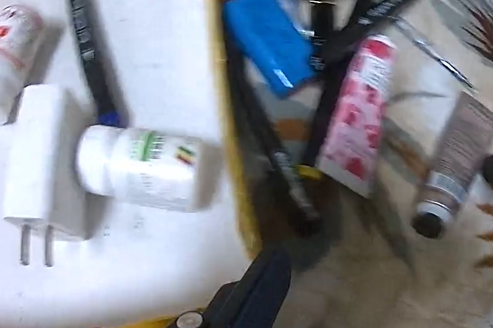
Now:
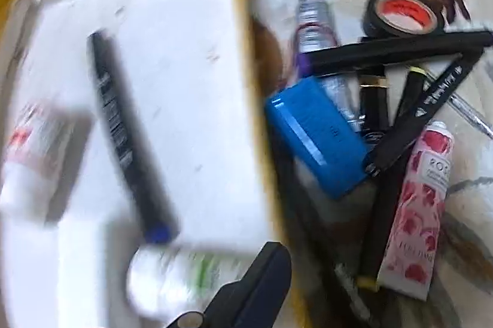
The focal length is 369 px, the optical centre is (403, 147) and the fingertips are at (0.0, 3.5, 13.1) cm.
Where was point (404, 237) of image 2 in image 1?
[344, 129]
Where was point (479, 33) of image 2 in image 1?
out of view
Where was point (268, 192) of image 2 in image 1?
[220, 89]
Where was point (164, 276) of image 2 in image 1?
[111, 151]
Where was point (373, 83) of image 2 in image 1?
[323, 0]
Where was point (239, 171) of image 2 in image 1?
[194, 70]
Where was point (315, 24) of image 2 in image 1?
out of view
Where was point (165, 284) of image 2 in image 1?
[111, 158]
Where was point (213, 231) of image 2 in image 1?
[164, 118]
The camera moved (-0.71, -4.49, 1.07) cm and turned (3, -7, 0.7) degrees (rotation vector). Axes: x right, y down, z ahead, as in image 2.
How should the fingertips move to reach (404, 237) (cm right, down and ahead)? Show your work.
In image 1: (344, 129)
Lens distortion: small
Without the rotation = (344, 129) rotated by (-3, 7, -0.7) degrees = (390, 149)
Shift in y = 149 - 237 = -88 px
Pixels from centre = 149 - 147 = 2 px
Depth = (focal length × move down - pixels from centre × move ahead) / shift = (369 × (-4.49) - 2 × 1.07) / (-88) = (-1656.81 - 2.14) / (-88) = -1658.95 / (-88) = 18.9 cm
Right of the camera = (x - centre x) × depth / focal length = (404 - 403) × 18.9 / 369 = 0.1 cm
Down from the camera = (y - centre y) × depth / focal length = (237 - 147) × 18.9 / 369 = 4.6 cm
Offset = (right, down, depth) - fingertips = (0.1, 4.6, 18.9) - (0.0, 3.5, 13.1) = (0.1, 1.1, 5.8) cm
Between the fingers? no
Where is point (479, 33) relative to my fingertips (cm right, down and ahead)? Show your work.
In image 1: out of view, so can't triangulate
Depth ≈ 25.5 cm
Right of the camera ≈ 5.5 cm
Down from the camera ≈ -8.3 cm
Offset = (right, down, depth) - fingertips = (5.5, -8.3, 25.5) - (0.0, 3.5, 13.1) = (5.5, -11.8, 12.4) cm
Between the fingers? no
